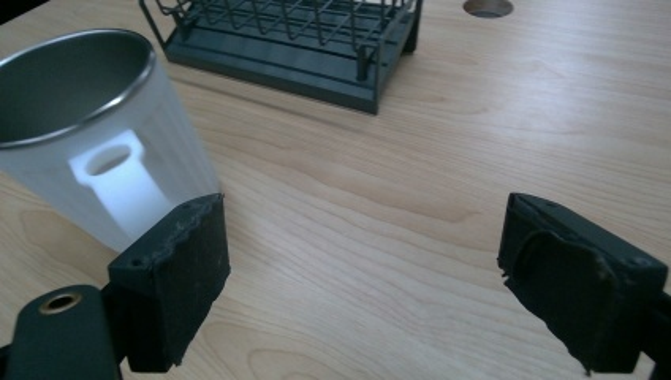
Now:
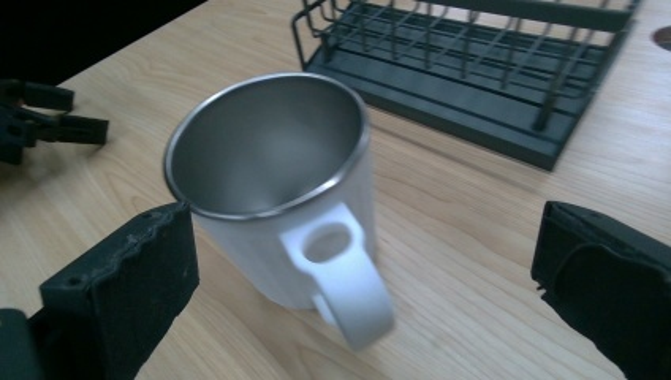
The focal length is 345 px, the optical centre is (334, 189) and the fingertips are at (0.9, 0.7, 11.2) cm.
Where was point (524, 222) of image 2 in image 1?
[350, 156]
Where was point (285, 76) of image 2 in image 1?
[88, 34]
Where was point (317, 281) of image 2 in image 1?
[95, 191]
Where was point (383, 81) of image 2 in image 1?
[236, 53]
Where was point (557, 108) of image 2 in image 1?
[371, 59]
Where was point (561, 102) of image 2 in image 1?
[369, 53]
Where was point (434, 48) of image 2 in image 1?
[273, 17]
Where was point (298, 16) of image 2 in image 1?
out of view
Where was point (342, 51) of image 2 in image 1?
[199, 28]
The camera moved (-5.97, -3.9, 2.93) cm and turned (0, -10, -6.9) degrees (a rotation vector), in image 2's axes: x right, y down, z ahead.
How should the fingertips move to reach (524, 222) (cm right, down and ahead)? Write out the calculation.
Same point in image 1: (350, 156)
Lens distortion: small
Corrected for the turn = (350, 156) rotated by (0, 10, 6.9) degrees = (415, 161)
Shift in x = 415 - 524 = -109 px
Pixels from centre = 415 - 334 = 81 px
Depth = (focal length · move right - pixels from centre · move ahead) / shift = (345 · (-5.97) - 81 · 2.93) / (-109) = (-2059.65 - 237.33) / (-109) = -2296.98 / (-109) = 21.1 cm
Right of the camera = (x - centre x) · depth / focal length = (524 - 334) · 21.1 / 345 = 11.6 cm
Down from the camera = (y - centre y) · depth / focal length = (222 - 189) · 21.1 / 345 = 2.0 cm
Offset = (right, down, depth) - fingertips = (11.6, 2.0, 21.1) - (0.9, 0.7, 11.2) = (10.7, 1.3, 9.9) cm
Would closing now pinch that exact spot? no
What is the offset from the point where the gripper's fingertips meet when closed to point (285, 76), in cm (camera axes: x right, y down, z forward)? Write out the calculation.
Same point in image 1: (88, 34)
Lens distortion: small
Corrected for the turn = (88, 34) rotated by (0, 10, 6.9) degrees = (187, 26)
Shift in x = 187 - 285 = -98 px
Pixels from centre = 187 - 334 = -147 px
Depth = (focal length · move right - pixels from centre · move ahead) / shift = (345 · (-5.97) - (-147) · 2.93) / (-98) = (-2059.65 - (-430.71)) / (-98) = -1628.94 / (-98) = 16.6 cm
Right of the camera = (x - centre x) · depth / focal length = (285 - 334) · 16.6 / 345 = -2.4 cm
Down from the camera = (y - centre y) · depth / focal length = (76 - 189) · 16.6 / 345 = -5.4 cm
Offset = (right, down, depth) - fingertips = (-2.4, -5.4, 16.6) - (0.9, 0.7, 11.2) = (-3.3, -6.1, 5.4) cm
Would closing now pinch that exact spot? no
